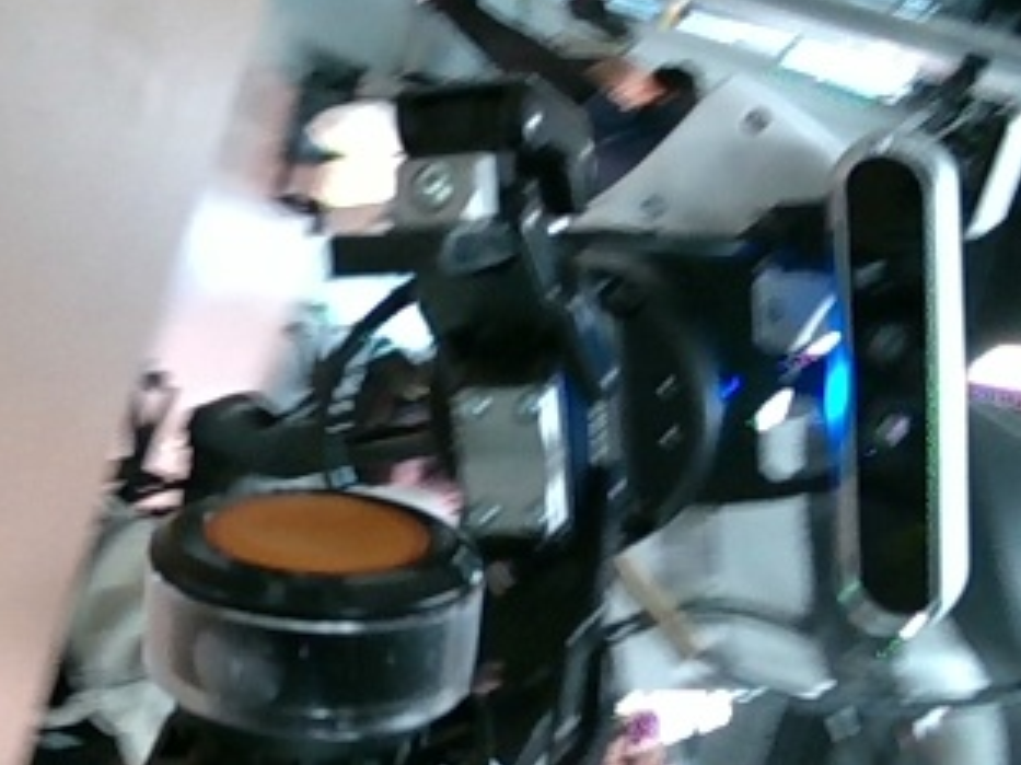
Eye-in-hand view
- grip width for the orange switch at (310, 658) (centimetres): 3.3
